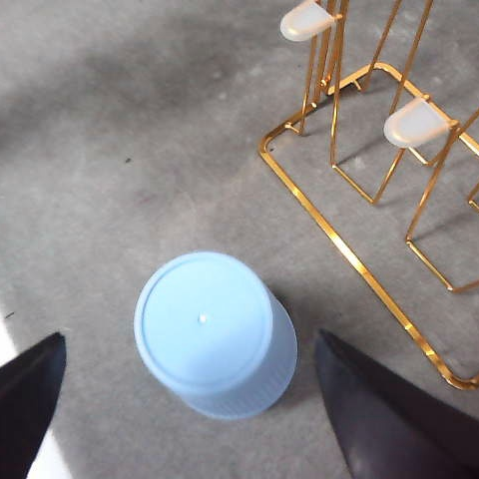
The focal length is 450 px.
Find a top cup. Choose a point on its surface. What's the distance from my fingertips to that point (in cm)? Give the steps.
Where the fingertips would meet: pixel (193, 346), depth ≈ 12.3 cm
Top cup: pixel (215, 329), depth ≈ 17.9 cm
Ahead = object depth - fingertip depth = 17.9 - 12.3 = 5.6 cm
Right of the fingertips ≈ 0.9 cm
Down from the fingertips ≈ 0.7 cm
Distance = √(ahead² + right² + down²) = √(5.6² + 0.9² + 0.7²) = 5.7 cm
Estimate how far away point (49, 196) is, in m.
0.390
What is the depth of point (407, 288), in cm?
31.1
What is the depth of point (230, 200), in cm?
35.8
